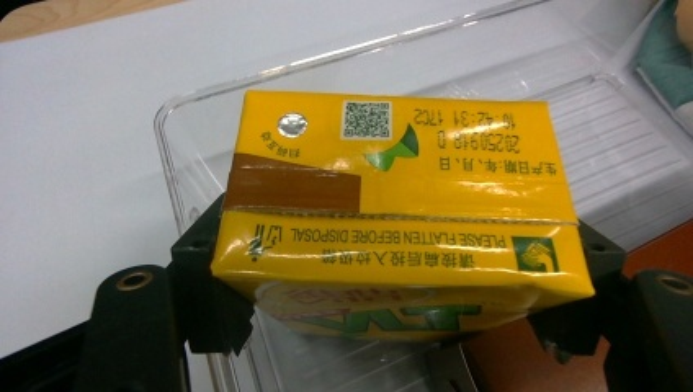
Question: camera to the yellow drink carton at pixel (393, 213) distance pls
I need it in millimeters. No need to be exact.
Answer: 60

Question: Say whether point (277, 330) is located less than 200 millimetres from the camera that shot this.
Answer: Yes.

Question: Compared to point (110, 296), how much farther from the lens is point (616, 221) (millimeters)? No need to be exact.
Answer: 122

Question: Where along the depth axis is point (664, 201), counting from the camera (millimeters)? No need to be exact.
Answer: 190

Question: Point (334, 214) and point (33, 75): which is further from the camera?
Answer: point (33, 75)

